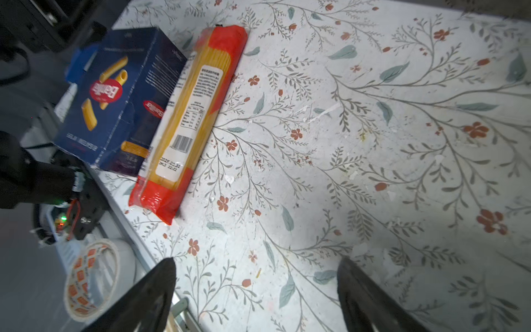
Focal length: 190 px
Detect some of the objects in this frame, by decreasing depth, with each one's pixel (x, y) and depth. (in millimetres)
white tape roll: [104, 271]; 272 mm
red spaghetti package: [180, 139]; 253 mm
blue pasta box: [114, 116]; 249 mm

